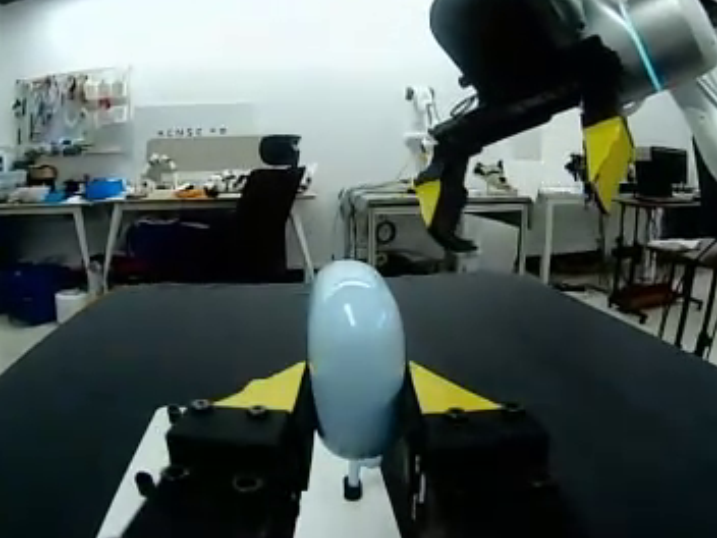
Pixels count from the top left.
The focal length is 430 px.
Based on this photo, what's the distance between pixel 687,104 and pixel 438,325? In inches, please. Roughly is fine. Number only.
20
In this picture, how far from the camera is pixel 225,412? In inches, please. Roughly is fine. Number only.
3
In this picture, how far from the camera is pixel 235,58? In inches, please. Roughly is fine. Number only.
108
